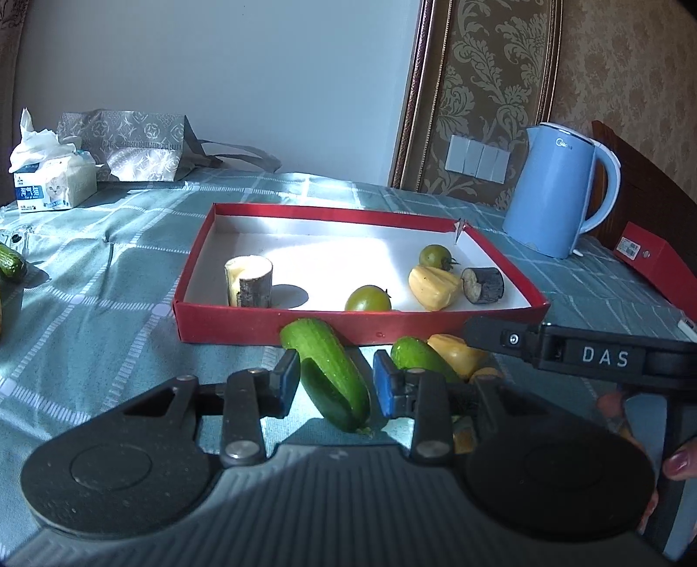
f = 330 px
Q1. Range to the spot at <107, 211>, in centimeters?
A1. From the lens, the spot at <107, 211> is about 36.2 centimeters away.

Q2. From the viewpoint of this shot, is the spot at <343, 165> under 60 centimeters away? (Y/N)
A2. N.

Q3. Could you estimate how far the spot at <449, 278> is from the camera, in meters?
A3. The range from the camera to the spot at <449, 278> is 0.287 meters.

